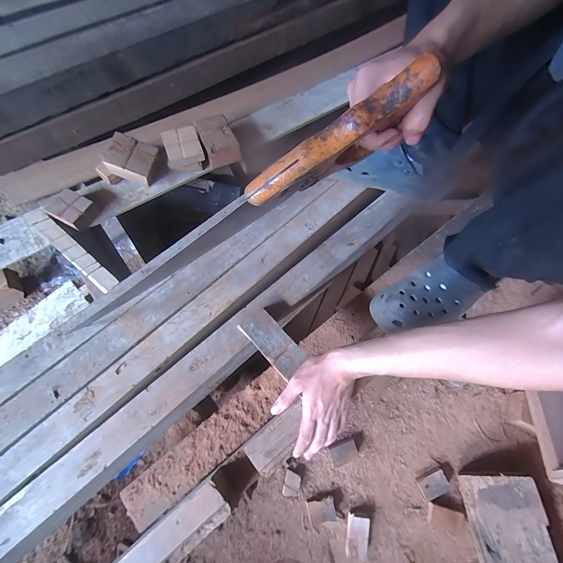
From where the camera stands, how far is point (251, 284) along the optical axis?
0.49m

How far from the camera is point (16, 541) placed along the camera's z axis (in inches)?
13.97

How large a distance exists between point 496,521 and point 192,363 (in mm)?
805

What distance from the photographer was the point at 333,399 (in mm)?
383

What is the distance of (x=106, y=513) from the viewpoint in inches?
28.84

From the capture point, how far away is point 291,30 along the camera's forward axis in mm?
950

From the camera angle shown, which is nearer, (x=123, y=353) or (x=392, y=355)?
(x=392, y=355)

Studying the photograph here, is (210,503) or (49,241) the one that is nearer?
(210,503)

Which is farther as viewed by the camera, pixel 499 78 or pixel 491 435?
pixel 491 435

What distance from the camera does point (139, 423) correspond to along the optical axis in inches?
15.93

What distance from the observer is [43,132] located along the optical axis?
721mm

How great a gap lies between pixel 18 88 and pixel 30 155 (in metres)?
0.15

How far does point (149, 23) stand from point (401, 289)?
90.9 cm

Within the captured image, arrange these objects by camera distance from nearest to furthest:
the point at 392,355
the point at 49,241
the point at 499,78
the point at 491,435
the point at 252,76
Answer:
the point at 392,355, the point at 499,78, the point at 49,241, the point at 491,435, the point at 252,76

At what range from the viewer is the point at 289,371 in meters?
0.41

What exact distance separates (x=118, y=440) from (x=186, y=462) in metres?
0.13

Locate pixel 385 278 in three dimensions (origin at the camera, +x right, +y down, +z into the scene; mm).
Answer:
(221, -6, 606)

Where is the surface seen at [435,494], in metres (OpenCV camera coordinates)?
(0.389, 0.537, 0.718)

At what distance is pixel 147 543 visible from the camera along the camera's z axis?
0.36 meters

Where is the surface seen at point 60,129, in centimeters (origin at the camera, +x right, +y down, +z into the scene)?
(-57.2, -39.3, 73.7)

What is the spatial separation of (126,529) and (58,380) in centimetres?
55.4

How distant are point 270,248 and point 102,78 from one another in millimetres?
653

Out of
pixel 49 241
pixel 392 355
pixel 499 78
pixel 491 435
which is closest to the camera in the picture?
pixel 392 355
